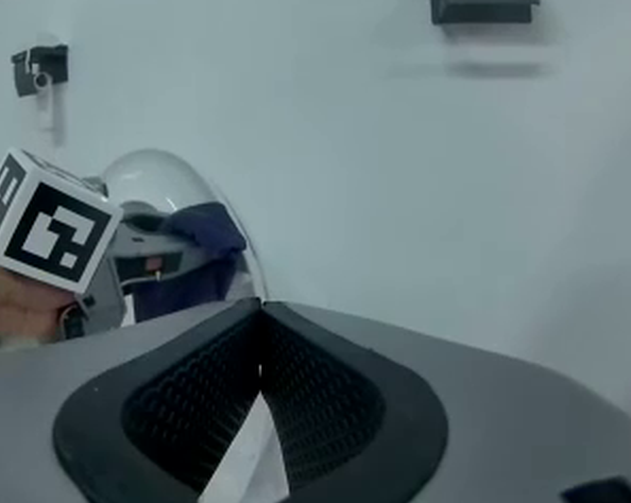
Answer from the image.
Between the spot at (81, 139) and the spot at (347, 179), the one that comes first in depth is the spot at (347, 179).
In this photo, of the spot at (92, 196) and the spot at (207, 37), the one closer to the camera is the spot at (92, 196).
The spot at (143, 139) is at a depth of 646 millimeters.
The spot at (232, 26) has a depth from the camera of 493 millimeters.
